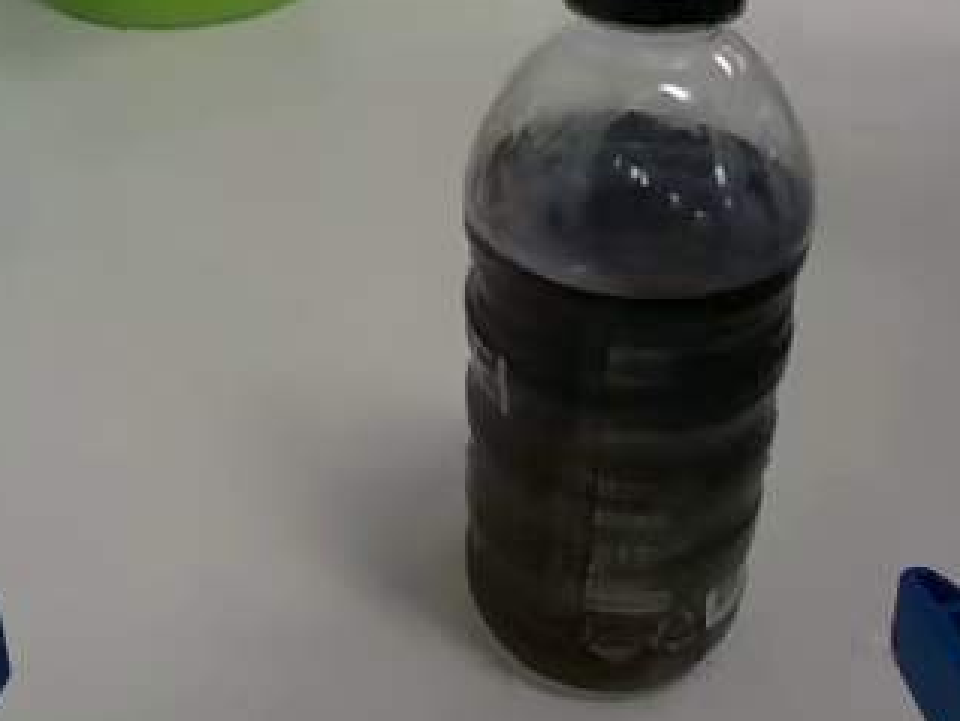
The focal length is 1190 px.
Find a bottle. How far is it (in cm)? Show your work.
Location: (629, 309)
Opposite edges: (466, 274), (798, 274)
Size in pixels = 798 − 466 = 332 px
Actual size ≈ 6.4 cm
Depth = focal length × actual size / size in pixels = 1190 × 6.4 / 332 = 22.9 cm
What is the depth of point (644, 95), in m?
0.207
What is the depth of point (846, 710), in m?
0.272
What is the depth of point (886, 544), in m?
0.313
